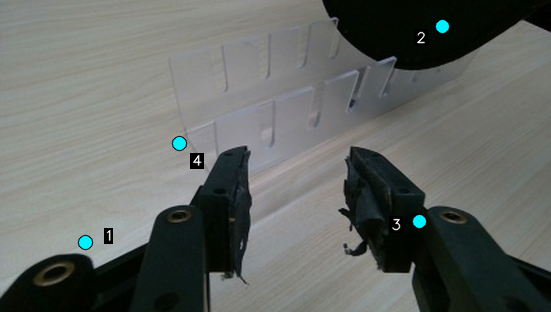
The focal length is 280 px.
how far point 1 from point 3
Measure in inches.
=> 7.4 in
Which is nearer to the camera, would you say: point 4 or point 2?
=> point 2
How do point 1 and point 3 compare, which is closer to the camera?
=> point 3
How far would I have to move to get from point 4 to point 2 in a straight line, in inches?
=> 8.1 in
